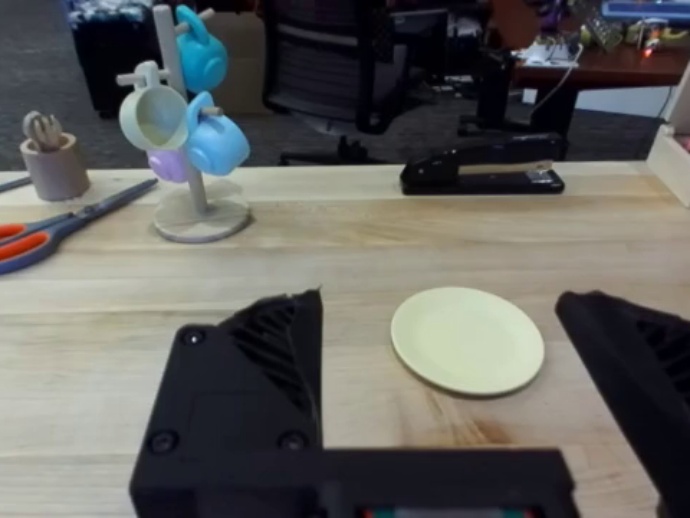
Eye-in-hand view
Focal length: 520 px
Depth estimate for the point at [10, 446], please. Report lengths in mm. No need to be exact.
The depth is 329 millimetres.
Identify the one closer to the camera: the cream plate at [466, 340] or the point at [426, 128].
It looks like the cream plate at [466, 340] is nearer.
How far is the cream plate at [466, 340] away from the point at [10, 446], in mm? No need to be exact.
About 327 millimetres.
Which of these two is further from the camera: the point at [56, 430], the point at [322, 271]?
The point at [322, 271] is the farther one.
